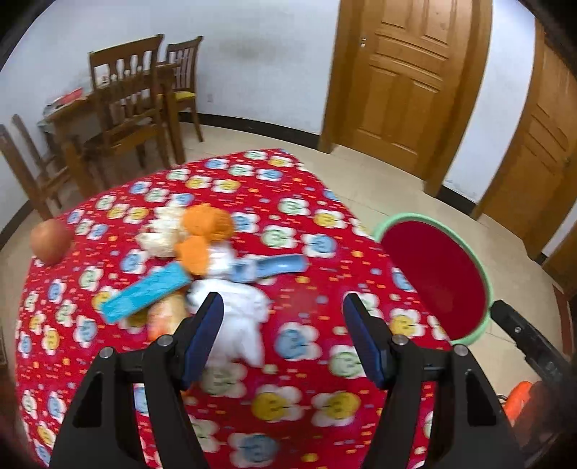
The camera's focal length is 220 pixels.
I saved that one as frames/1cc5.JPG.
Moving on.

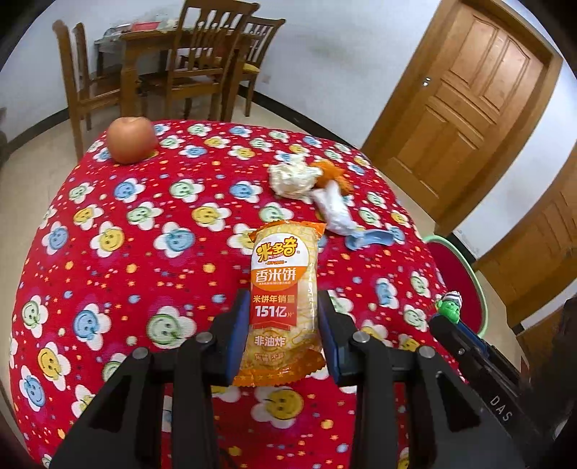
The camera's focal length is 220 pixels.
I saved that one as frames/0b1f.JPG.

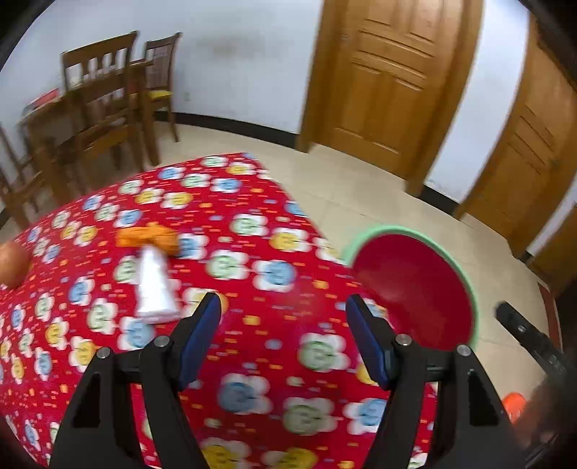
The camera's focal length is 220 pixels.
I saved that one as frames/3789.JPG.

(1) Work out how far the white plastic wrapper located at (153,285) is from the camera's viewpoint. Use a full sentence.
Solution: The distance from the camera to the white plastic wrapper located at (153,285) is 0.159 meters.
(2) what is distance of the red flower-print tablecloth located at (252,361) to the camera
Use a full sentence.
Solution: The camera sees the red flower-print tablecloth located at (252,361) at a depth of 0.155 meters.
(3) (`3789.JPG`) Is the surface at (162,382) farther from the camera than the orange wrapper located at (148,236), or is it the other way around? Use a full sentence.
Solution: Between the surface at (162,382) and the orange wrapper located at (148,236), the greater distance from the camera belongs to the orange wrapper located at (148,236).
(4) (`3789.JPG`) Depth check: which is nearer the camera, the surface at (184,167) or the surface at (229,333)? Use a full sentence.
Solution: Between the surface at (184,167) and the surface at (229,333), the lens is nearest to the surface at (229,333).
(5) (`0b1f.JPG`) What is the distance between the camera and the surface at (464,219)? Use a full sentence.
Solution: The distance between the lens and the surface at (464,219) is 1.259 meters.
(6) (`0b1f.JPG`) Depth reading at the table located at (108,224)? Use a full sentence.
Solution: The camera's distance to the table located at (108,224) comes out to 0.173 meters.
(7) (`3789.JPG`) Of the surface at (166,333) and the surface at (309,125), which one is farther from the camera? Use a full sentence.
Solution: Between the surface at (166,333) and the surface at (309,125), the one that lies farther from the camera is the surface at (309,125).
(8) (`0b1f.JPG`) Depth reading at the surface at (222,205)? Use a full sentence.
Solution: The surface at (222,205) lies at roughly 0.237 meters from the camera.
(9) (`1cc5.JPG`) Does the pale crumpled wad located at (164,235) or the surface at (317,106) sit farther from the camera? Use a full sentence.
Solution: When the pale crumpled wad located at (164,235) and the surface at (317,106) are compared by camera distance, the farther is the surface at (317,106).
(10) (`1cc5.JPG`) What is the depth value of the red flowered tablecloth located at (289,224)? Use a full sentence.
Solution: The depth at the red flowered tablecloth located at (289,224) is 0.274 meters.
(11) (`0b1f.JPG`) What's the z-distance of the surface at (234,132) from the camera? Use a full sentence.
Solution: The surface at (234,132) sits 0.347 meters from the camera.
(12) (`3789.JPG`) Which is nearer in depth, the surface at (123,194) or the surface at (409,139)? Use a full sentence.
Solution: Of the surface at (123,194) and the surface at (409,139), the one in front from the camera's view is the surface at (123,194).
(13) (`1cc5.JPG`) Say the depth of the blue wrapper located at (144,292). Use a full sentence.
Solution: The range from the camera to the blue wrapper located at (144,292) is 0.151 meters.
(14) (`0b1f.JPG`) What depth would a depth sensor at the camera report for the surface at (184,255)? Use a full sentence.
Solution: In camera coordinates, the surface at (184,255) has a depth of 0.186 meters.
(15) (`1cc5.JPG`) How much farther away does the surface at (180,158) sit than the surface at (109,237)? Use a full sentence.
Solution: From the viewpoint, the surface at (180,158) is farther than the surface at (109,237) by approximately 1.123 meters.
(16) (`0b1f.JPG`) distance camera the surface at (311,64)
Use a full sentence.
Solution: The surface at (311,64) lies at roughly 1.408 meters from the camera.
